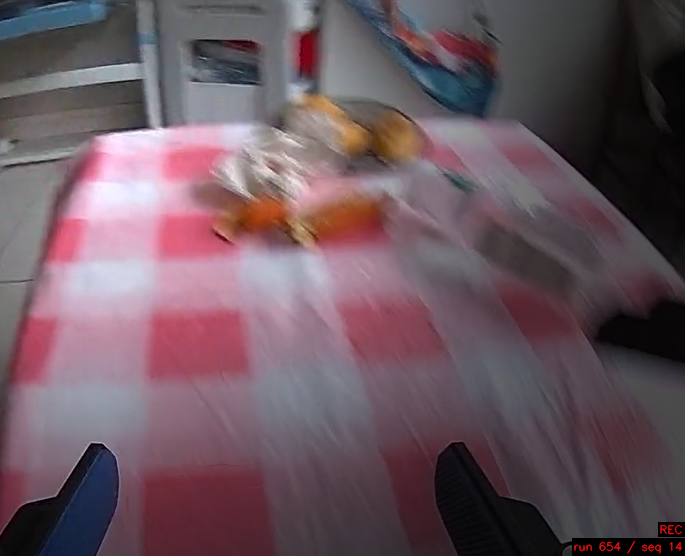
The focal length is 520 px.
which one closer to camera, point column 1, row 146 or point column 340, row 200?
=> point column 340, row 200
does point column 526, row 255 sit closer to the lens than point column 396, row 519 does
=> no
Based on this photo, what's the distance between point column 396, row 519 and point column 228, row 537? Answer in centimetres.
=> 7.3
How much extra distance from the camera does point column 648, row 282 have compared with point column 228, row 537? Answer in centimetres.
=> 17.9
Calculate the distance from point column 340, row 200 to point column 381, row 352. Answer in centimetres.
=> 13.7
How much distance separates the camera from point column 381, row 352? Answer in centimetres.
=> 29.2
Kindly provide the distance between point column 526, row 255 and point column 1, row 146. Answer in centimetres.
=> 162.8
